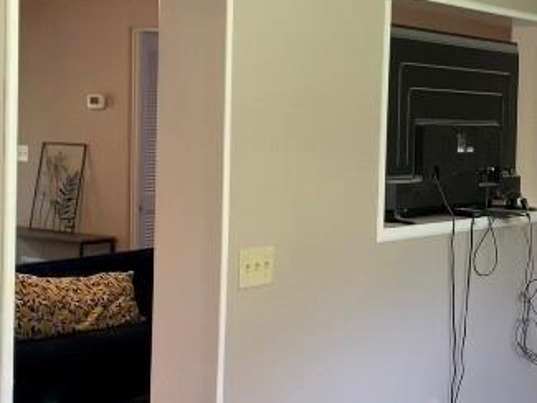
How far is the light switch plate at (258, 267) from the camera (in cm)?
315.8
